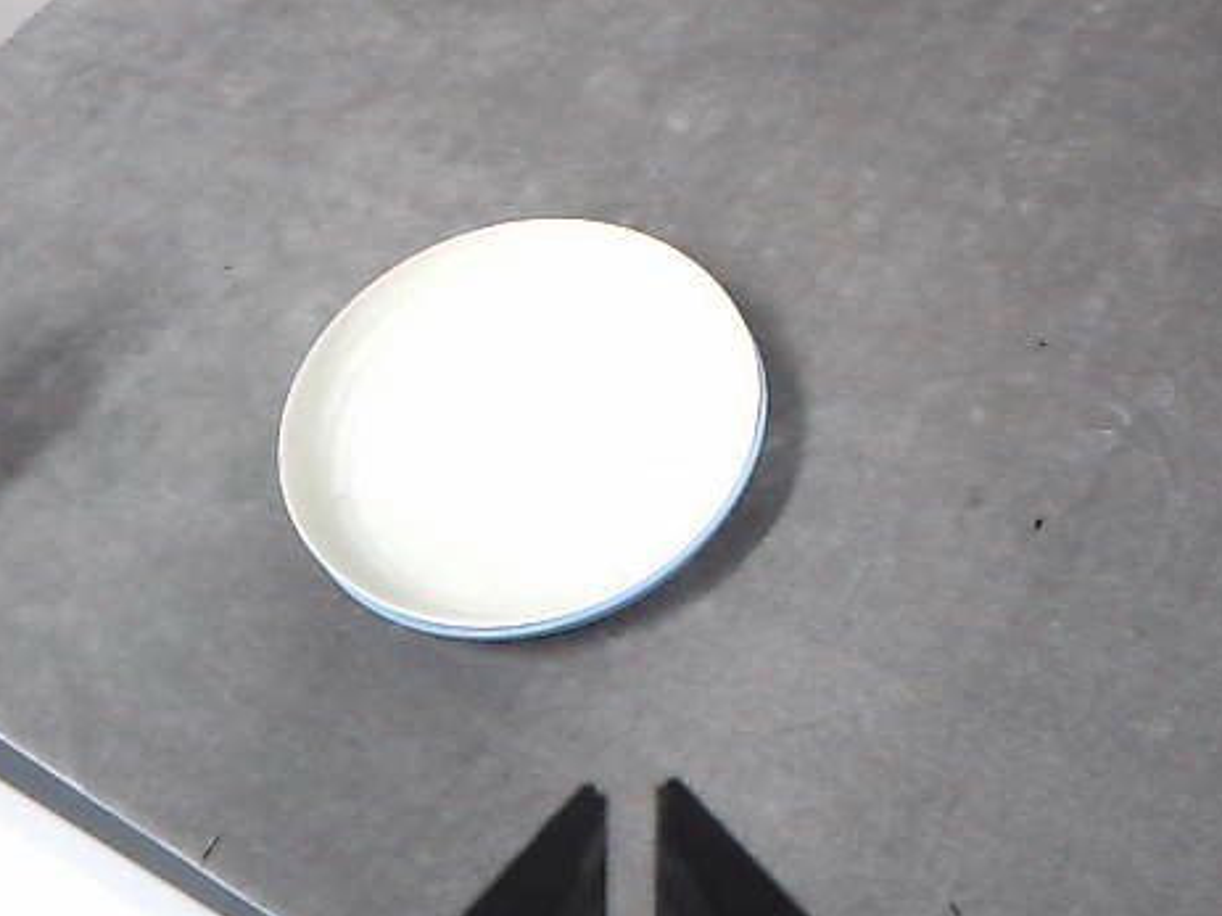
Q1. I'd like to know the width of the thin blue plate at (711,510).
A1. 20.0 centimetres.

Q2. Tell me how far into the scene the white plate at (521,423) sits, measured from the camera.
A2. 51.2 centimetres.

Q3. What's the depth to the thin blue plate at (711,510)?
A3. 44.8 centimetres.

